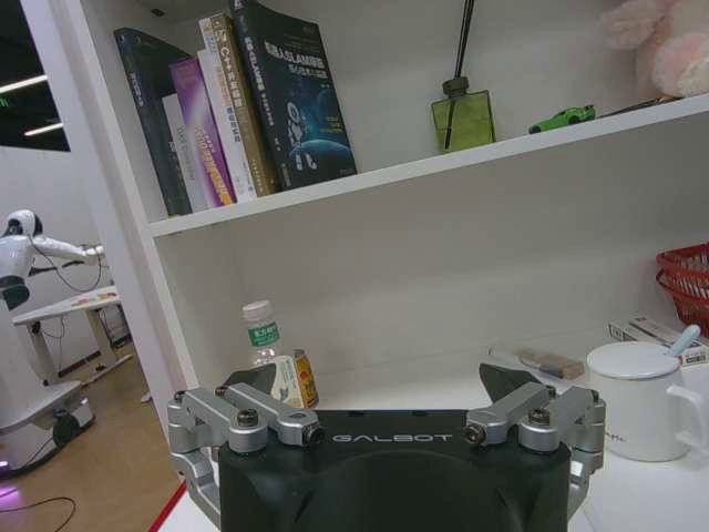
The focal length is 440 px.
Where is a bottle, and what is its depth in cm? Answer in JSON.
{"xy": [264, 335], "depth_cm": 59.6}
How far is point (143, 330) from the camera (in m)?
0.852
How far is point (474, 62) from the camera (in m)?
0.689
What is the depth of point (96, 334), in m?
3.774
